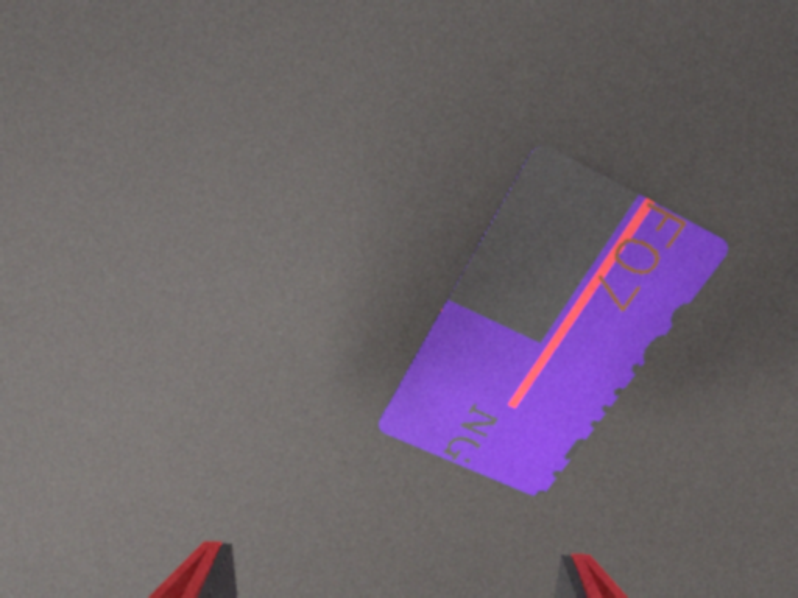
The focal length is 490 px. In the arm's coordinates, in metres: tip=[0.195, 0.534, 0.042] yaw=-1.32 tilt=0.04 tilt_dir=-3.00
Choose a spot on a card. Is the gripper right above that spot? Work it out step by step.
Card: pixel (549, 323)
Going straight down, the gripper lands at: (400, 438)
Error right in the image ≈ 0.037 m
Error up in the image ≈ 0.038 m
Image right, in the arm's axes = (cos(yaw), sin(yaw)) = (cos(-1.32), sin(-1.32)) = (0.248, -0.969)
Image up, in the arm's axes = (-sin(yaw), cos(yaw)) = (0.969, 0.248)
Move = error right · image right + error up · image up = 0.037 · (0.248, -0.969) + 0.038 · (0.969, 0.248) = (0.046, -0.026) m
Goal = tip + move = (0.195, 0.534) + (0.046, -0.026) = (0.241, 0.508) m
Length of the move = √(0.046² + (-0.026)²) = 0.053 m
Lined up (within 0.02 m)? 0.053 ≥ 0.02, so no
